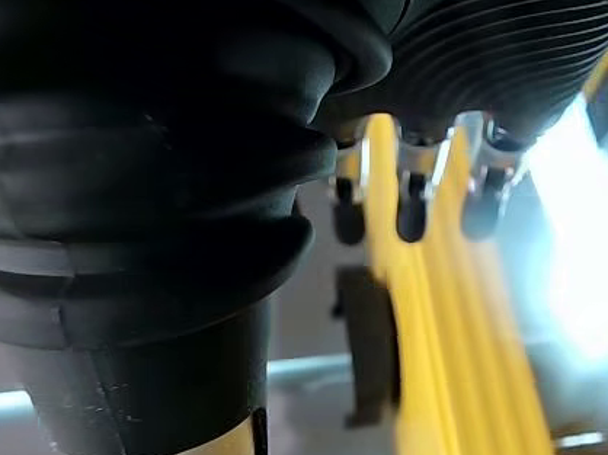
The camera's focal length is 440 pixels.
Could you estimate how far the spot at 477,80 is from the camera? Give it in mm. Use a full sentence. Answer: The spot at 477,80 lies at roughly 96 mm from the camera.
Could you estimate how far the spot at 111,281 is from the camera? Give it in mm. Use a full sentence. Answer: The spot at 111,281 lies at roughly 55 mm from the camera.
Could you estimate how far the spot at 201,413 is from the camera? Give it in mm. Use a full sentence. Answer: The spot at 201,413 lies at roughly 63 mm from the camera.
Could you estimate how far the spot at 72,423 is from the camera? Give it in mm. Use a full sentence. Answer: The spot at 72,423 lies at roughly 61 mm from the camera.
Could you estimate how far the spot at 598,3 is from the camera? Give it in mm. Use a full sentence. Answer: The spot at 598,3 lies at roughly 77 mm from the camera.
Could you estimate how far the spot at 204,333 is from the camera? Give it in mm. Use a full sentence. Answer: The spot at 204,333 lies at roughly 61 mm from the camera.
